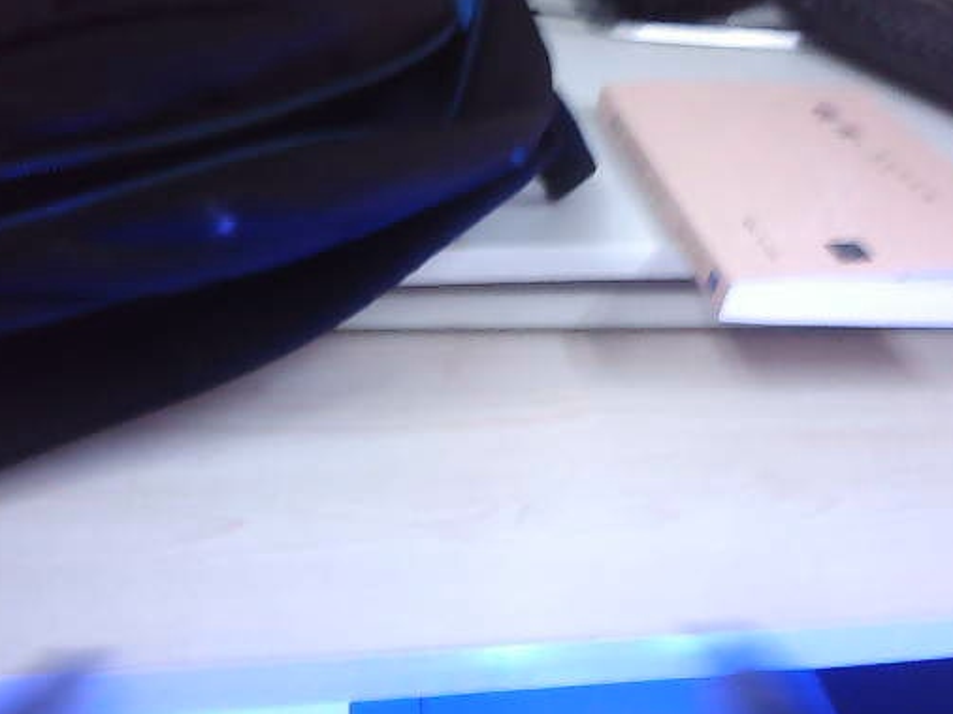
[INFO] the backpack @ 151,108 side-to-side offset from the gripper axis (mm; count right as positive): -86
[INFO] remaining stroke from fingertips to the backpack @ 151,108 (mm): 175
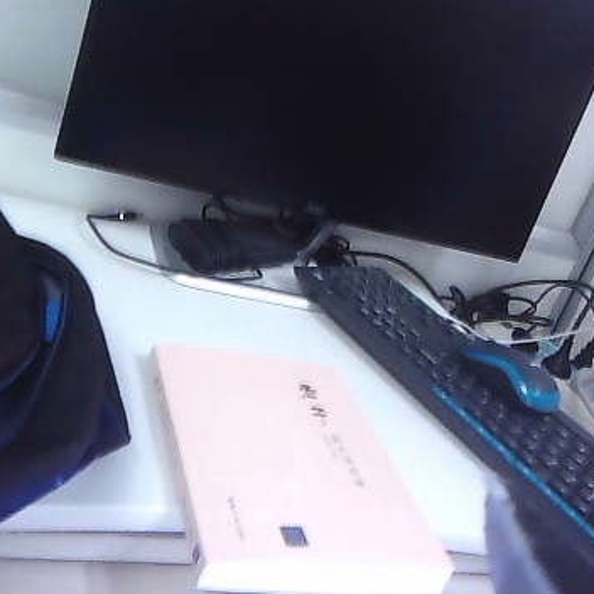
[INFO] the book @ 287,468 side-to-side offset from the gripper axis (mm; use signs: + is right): +20
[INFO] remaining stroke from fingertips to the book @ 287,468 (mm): 290
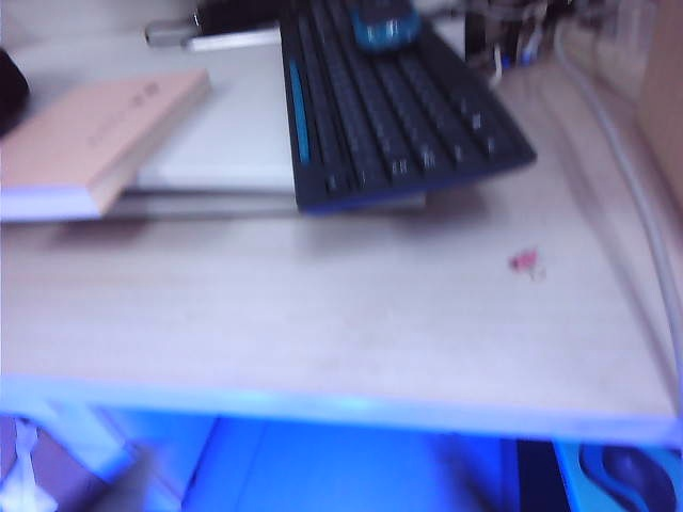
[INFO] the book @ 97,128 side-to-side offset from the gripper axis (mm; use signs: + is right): -214
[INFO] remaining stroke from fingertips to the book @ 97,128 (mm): 350
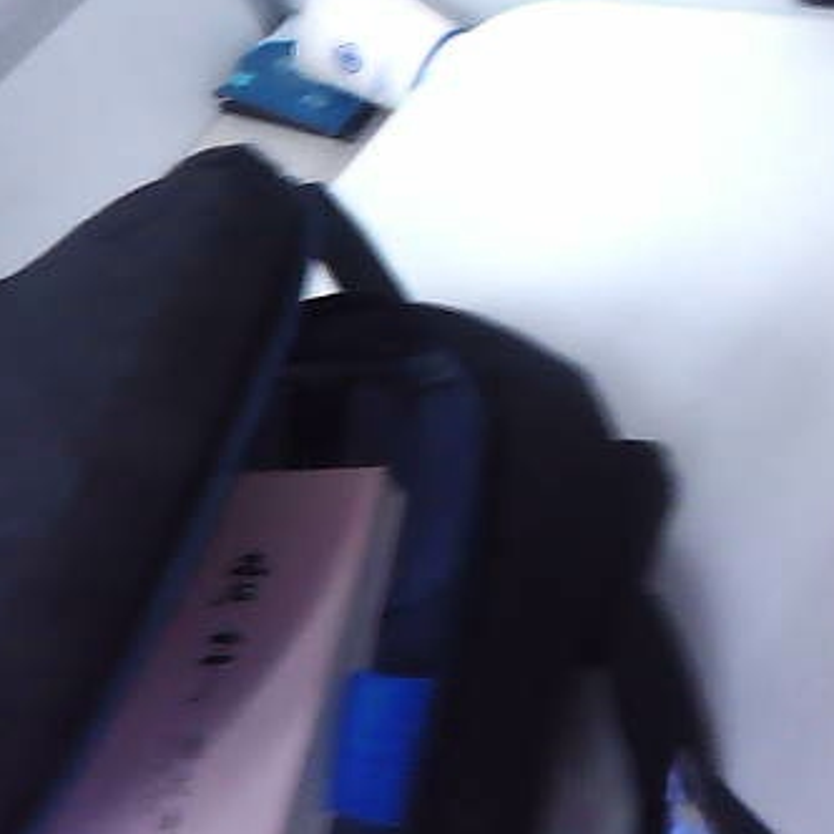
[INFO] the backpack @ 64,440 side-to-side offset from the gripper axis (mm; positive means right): -76
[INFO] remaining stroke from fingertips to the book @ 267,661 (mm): 191
